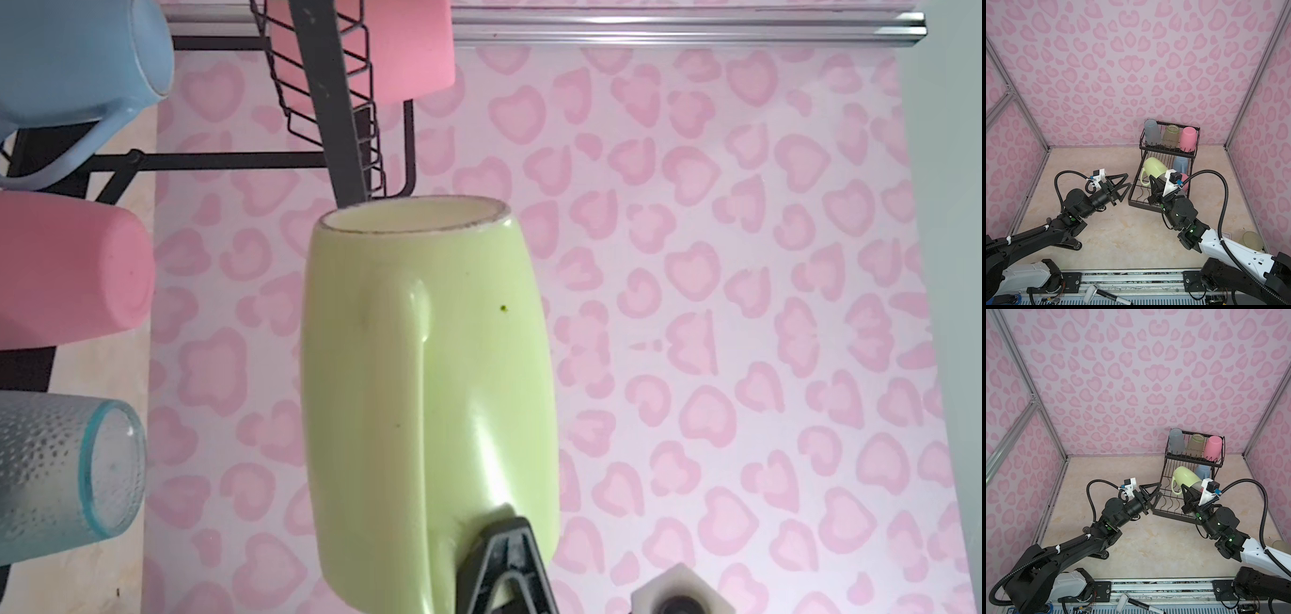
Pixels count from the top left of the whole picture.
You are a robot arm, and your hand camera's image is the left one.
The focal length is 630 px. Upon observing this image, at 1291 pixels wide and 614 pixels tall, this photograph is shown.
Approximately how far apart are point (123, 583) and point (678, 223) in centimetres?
68.8

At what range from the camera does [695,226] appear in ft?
2.58

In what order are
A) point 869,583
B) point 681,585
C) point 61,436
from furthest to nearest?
point 869,583 → point 61,436 → point 681,585

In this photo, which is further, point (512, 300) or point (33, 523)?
point (33, 523)

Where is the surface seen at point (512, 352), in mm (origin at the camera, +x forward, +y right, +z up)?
(174, 6, -12)

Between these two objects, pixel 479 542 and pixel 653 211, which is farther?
pixel 653 211

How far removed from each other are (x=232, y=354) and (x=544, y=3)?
535mm

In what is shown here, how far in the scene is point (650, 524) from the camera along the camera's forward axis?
0.72 metres

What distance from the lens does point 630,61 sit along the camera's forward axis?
810mm

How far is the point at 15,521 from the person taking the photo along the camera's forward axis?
0.858ft

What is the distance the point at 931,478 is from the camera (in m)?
0.77

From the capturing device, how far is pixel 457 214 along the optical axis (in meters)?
0.19

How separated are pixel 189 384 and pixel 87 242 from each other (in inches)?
17.31

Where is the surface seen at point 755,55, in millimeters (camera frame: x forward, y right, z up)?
(822, 349, 310)

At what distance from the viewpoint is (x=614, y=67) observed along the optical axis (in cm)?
80.7

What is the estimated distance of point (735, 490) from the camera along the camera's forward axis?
0.74 metres

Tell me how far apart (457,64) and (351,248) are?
687 mm
